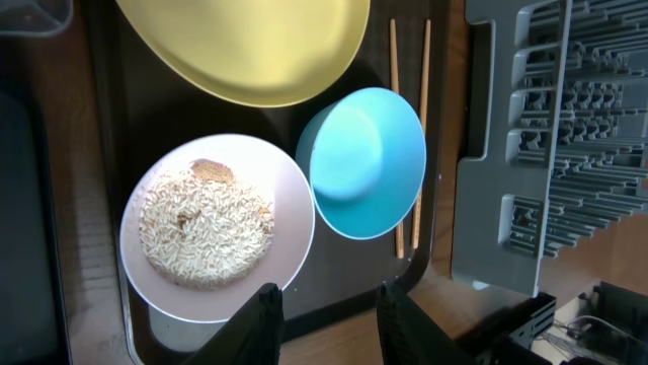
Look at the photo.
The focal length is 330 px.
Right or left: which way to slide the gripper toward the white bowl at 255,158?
left
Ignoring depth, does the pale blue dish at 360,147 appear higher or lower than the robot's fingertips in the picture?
higher
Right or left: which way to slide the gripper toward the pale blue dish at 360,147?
right
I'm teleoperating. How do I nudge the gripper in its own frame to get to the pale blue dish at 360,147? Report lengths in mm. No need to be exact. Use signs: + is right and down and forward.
32, 32, 219
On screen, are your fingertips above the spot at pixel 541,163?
no
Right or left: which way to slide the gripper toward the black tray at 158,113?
left
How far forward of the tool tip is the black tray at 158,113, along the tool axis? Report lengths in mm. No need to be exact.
140
